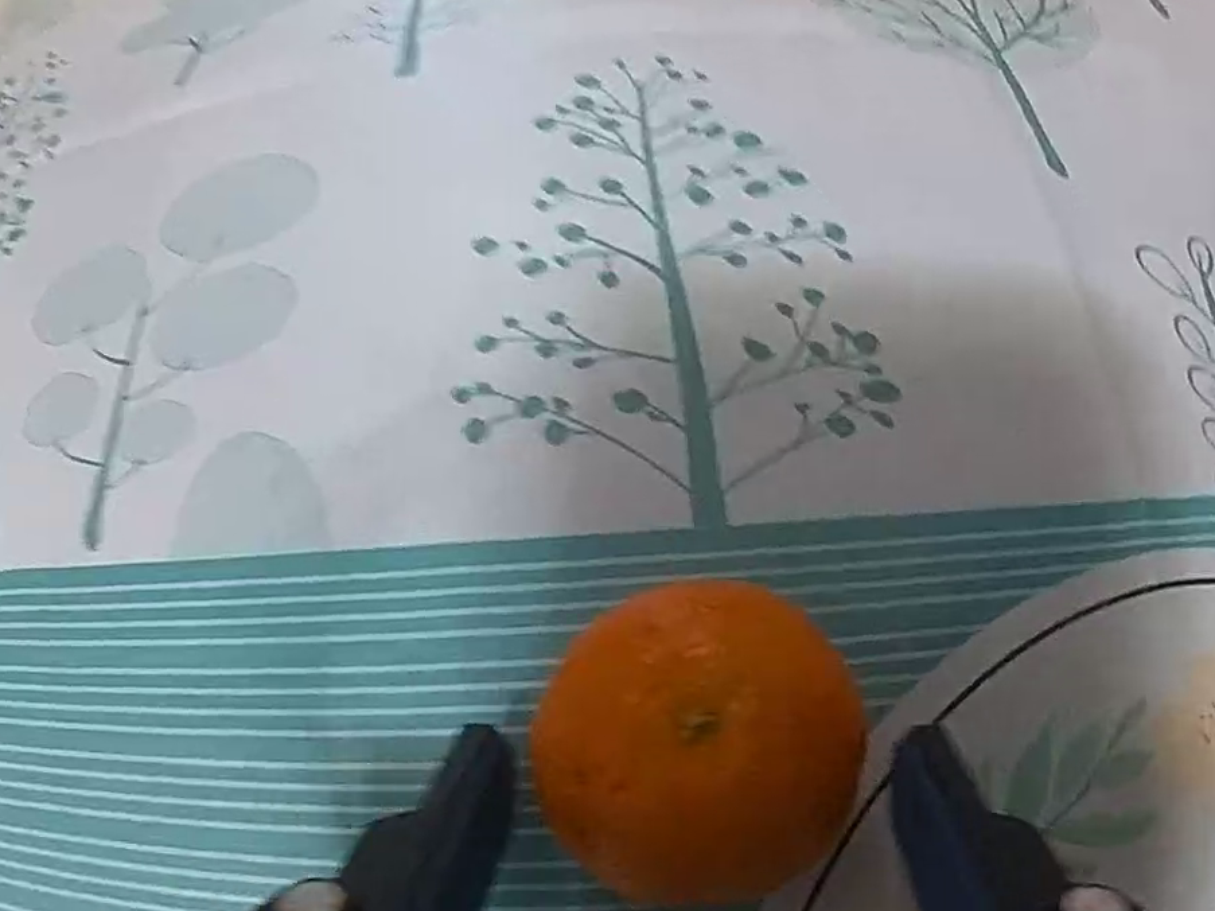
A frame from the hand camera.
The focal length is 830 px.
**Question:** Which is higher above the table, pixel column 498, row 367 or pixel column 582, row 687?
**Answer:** pixel column 582, row 687

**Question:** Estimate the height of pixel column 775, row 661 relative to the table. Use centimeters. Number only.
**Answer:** 3.2

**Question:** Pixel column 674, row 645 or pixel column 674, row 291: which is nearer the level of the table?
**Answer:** pixel column 674, row 291

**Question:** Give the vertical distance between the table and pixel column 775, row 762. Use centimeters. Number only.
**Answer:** 3.3

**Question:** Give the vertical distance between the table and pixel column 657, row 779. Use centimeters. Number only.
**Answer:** 3.4

